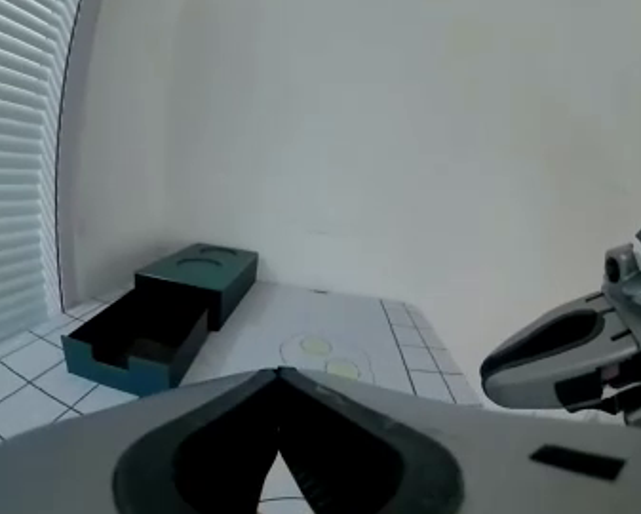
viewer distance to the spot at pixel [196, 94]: 0.529 meters.
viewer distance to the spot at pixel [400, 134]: 0.554 meters.
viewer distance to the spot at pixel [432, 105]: 0.541 meters.
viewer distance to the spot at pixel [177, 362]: 0.264 meters.
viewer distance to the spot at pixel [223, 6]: 0.482 meters.
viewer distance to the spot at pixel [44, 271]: 0.320 meters.
